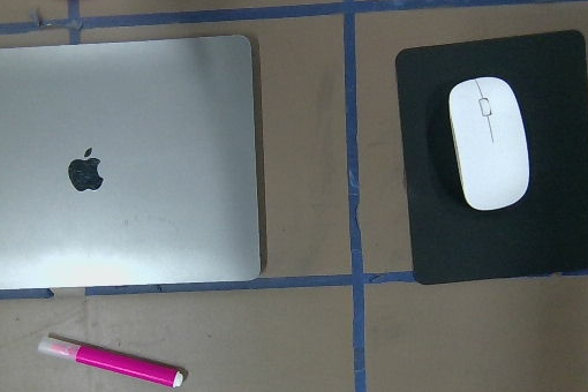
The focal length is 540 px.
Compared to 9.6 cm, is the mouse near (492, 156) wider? no
